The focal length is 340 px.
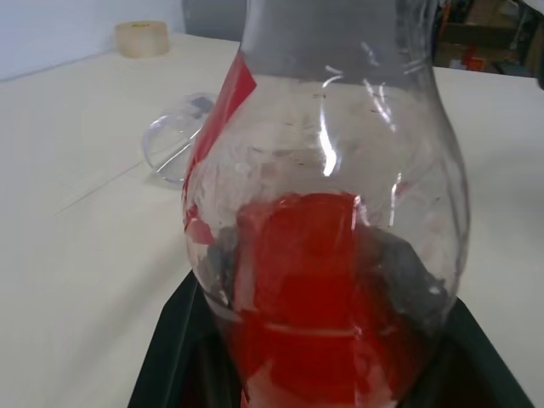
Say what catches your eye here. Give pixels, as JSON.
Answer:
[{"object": "glass", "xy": [174, 143]}]

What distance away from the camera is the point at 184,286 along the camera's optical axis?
0.07 meters

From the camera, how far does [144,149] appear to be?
0.33 m

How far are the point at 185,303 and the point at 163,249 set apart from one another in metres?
0.17

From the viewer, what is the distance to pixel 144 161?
0.32 m

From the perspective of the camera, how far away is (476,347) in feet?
0.21

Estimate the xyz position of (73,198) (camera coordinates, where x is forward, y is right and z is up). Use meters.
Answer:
(0.281, -0.168, 0.006)

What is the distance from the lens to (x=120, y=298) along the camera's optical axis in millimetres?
202

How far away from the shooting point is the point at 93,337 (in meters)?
0.18

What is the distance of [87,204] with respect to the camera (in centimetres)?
27.4

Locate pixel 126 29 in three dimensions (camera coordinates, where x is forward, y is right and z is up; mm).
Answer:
(636, -279, 339)

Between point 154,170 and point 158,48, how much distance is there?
1.467 feet

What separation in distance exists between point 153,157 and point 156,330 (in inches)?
10.95

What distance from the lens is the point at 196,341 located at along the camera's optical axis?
0.06 m
